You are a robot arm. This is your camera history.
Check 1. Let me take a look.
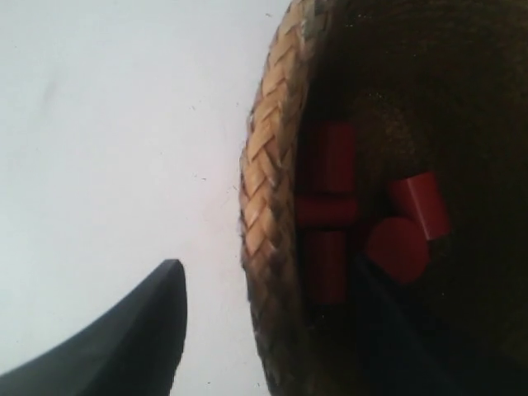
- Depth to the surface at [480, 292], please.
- The camera is separated from the surface at [480, 292] by 31.3cm.
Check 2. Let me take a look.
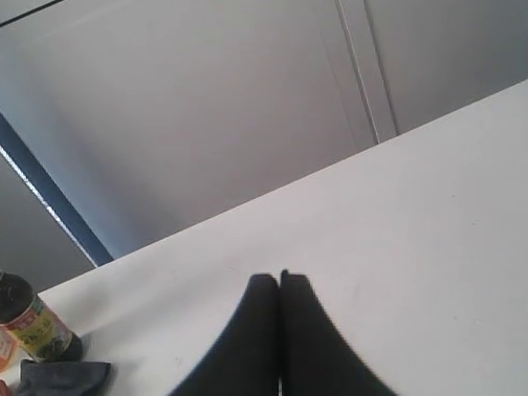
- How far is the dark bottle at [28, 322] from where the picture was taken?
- The estimated depth of the dark bottle at [28, 322] from the camera is 72.9cm.
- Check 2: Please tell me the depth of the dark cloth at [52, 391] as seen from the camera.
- From the lens, the dark cloth at [52, 391] is about 73.3cm away.
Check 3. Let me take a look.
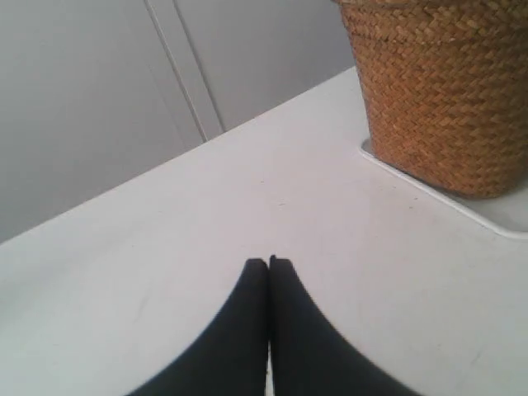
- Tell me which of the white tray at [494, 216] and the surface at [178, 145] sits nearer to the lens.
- Comparing the white tray at [494, 216] with the surface at [178, 145], the nearer to the camera is the white tray at [494, 216].
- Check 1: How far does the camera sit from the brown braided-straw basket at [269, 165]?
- Looking through the camera, the brown braided-straw basket at [269, 165] is about 10.7cm away.
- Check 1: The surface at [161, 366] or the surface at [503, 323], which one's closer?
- The surface at [503, 323] and the surface at [161, 366] differ in depth, and the closer of them is the surface at [161, 366].
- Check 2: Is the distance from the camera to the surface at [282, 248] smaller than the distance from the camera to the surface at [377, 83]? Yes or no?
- Yes
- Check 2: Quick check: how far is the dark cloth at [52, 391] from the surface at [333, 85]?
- The 3D distance between the dark cloth at [52, 391] and the surface at [333, 85] comes to 95.7cm.
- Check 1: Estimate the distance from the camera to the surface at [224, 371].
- The image puts the surface at [224, 371] at a depth of 33.0cm.
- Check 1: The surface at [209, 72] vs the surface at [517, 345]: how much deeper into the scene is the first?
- The depth of the surface at [209, 72] exceeds that of the surface at [517, 345] by 10.2cm.
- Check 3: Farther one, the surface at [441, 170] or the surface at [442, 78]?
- Out of the surface at [441, 170] and the surface at [442, 78], the one further from the camera is the surface at [441, 170].
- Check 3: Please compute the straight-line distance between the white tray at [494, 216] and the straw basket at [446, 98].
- In the real scene, the white tray at [494, 216] and the straw basket at [446, 98] are separated by 12.9cm, point to point.
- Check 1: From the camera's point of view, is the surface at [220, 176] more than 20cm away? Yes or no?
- Yes
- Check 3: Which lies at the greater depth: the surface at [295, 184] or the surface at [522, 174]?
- Of the pair the surface at [295, 184] and the surface at [522, 174], the one farther out is the surface at [295, 184].
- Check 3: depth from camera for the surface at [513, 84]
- The surface at [513, 84] sits 32.4cm from the camera.
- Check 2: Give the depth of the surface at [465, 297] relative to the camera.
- The image puts the surface at [465, 297] at a depth of 64.5cm.
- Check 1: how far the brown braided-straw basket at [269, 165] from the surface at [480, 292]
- The direct distance between the brown braided-straw basket at [269, 165] and the surface at [480, 292] works out to 27.9cm.
